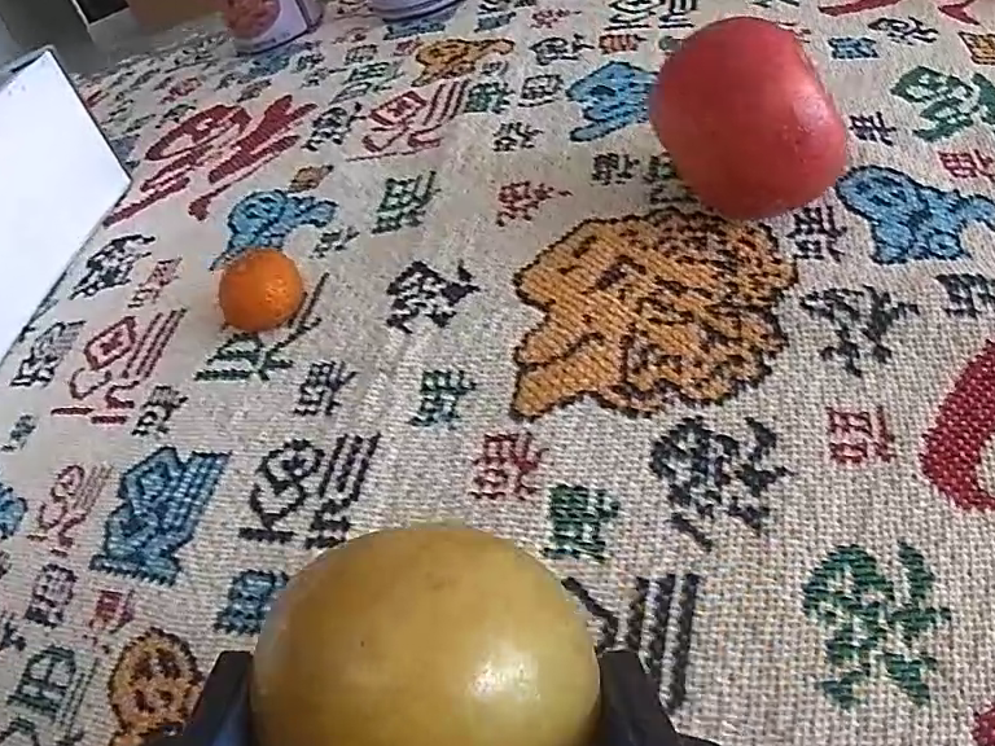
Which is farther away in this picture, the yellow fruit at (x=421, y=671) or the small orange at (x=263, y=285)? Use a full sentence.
Comparing the small orange at (x=263, y=285) and the yellow fruit at (x=421, y=671), the more distant object is the small orange.
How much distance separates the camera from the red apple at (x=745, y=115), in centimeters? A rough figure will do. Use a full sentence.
Relative to the camera, the red apple at (x=745, y=115) sits at a depth of 20 centimeters.
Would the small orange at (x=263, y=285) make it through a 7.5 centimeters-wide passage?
yes
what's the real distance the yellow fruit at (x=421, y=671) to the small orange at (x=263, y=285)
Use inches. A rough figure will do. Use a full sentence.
The straight-line distance between the yellow fruit at (x=421, y=671) and the small orange at (x=263, y=285) is 8 inches.
